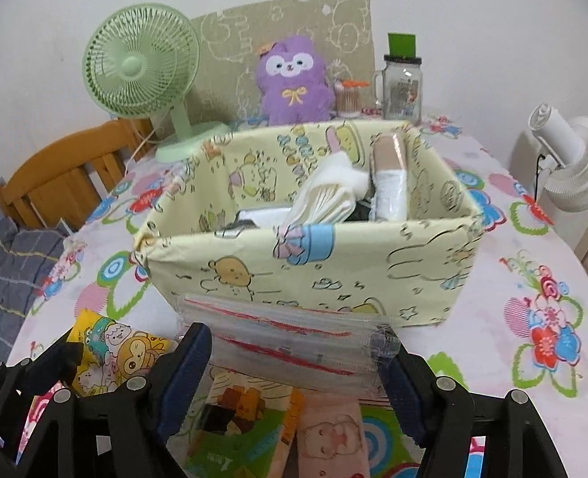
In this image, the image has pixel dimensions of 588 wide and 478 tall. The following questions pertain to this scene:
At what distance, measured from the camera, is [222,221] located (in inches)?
9.85

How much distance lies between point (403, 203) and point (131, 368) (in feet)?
0.719

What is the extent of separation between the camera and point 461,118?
1.826ft

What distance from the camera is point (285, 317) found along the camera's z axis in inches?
4.14

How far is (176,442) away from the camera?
133mm

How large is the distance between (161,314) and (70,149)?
74.0cm

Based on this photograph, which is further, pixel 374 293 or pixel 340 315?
pixel 374 293

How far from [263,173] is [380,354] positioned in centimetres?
20.9

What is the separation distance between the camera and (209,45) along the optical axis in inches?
18.86

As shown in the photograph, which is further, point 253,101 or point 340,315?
point 253,101

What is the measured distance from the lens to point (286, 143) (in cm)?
23.9

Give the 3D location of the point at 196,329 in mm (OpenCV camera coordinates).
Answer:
(-39, 36, 101)

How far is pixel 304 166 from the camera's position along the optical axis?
252 millimetres

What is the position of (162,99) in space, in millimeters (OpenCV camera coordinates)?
(-218, -239, 382)

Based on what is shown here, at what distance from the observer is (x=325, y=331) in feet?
0.320

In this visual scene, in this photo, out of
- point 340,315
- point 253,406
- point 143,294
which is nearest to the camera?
point 340,315

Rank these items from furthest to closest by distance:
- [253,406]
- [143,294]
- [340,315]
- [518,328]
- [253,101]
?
1. [253,101]
2. [143,294]
3. [518,328]
4. [253,406]
5. [340,315]

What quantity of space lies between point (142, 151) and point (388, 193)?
63.5 cm

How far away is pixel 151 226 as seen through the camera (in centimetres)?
15.0

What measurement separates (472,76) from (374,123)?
534 mm

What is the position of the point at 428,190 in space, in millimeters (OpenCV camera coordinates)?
(95, -36, 176)

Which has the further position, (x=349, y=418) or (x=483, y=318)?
(x=483, y=318)

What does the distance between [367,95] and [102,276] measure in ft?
1.785
